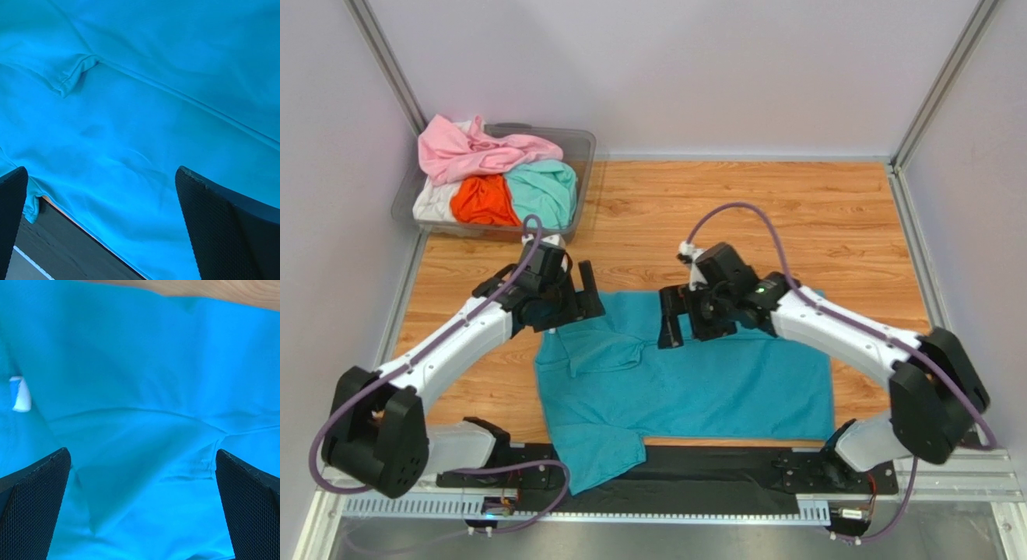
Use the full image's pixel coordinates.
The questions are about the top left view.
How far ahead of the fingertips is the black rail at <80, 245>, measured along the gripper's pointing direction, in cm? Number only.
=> 1.8
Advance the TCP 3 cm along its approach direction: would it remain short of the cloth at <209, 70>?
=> Yep.
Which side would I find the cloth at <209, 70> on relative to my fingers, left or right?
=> right
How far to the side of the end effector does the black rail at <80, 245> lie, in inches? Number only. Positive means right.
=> -1.2
